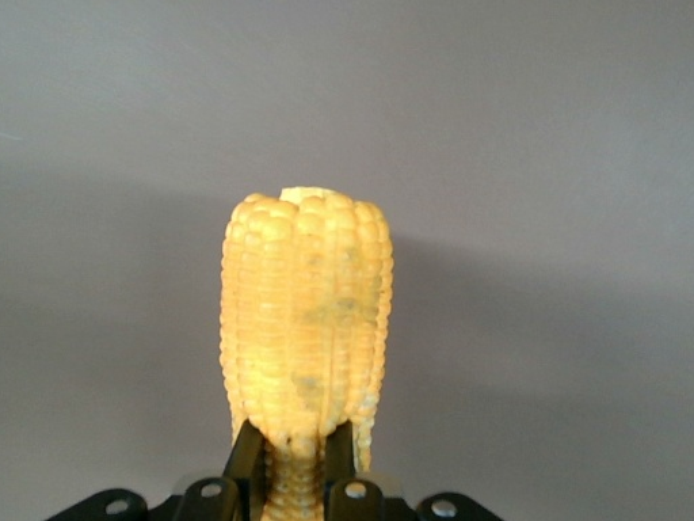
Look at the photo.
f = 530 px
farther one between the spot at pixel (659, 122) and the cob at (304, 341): The spot at pixel (659, 122)
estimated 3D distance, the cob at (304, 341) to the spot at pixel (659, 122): 22.1 centimeters
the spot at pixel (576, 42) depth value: 25.2 centimeters
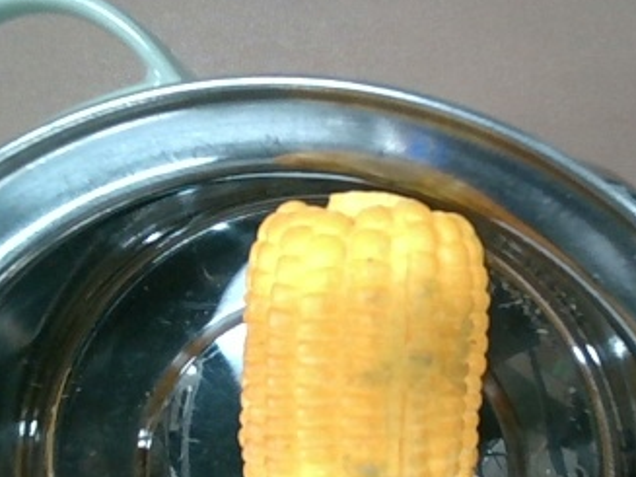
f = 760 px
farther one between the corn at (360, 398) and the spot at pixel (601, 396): The spot at pixel (601, 396)
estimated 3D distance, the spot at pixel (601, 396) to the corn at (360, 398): 8.4 centimeters
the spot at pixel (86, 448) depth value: 24.0 centimeters
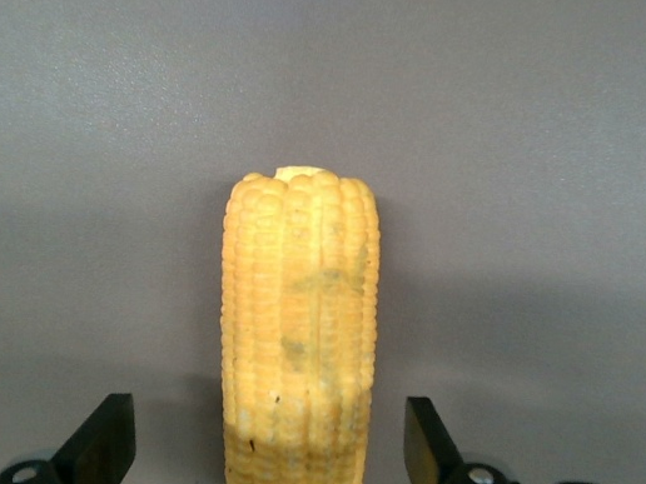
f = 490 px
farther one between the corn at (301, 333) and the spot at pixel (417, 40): The spot at pixel (417, 40)
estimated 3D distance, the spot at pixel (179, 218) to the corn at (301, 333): 7.4 centimeters
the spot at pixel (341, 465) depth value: 14.7 centimeters
